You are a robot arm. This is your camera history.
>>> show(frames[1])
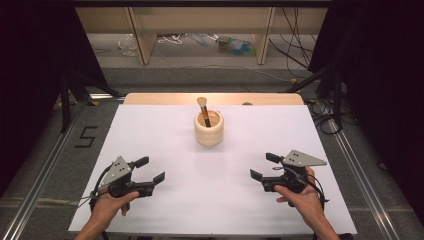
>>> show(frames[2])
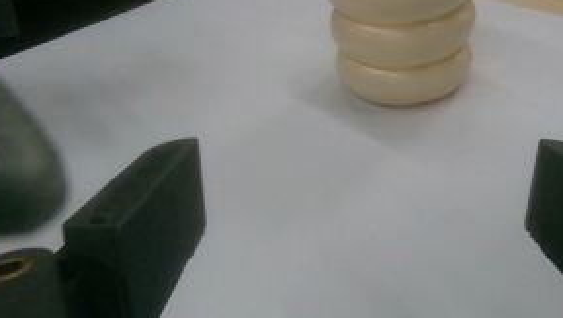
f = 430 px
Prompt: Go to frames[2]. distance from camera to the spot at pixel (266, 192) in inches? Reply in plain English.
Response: The estimated depth of the spot at pixel (266, 192) from the camera is 11 inches.

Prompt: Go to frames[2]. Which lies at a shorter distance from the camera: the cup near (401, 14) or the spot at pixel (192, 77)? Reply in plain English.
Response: Comparing the cup near (401, 14) with the spot at pixel (192, 77), the nearer to the camera is the cup near (401, 14).

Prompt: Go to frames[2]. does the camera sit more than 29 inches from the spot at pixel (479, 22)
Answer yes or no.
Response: No

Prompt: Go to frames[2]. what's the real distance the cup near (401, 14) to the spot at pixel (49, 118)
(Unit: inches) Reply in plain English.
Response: Taking depth into account, the cup near (401, 14) and the spot at pixel (49, 118) are 12 inches apart.

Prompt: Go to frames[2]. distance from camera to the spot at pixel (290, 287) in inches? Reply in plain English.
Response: Seen from the camera, the spot at pixel (290, 287) lies at a depth of 9 inches.

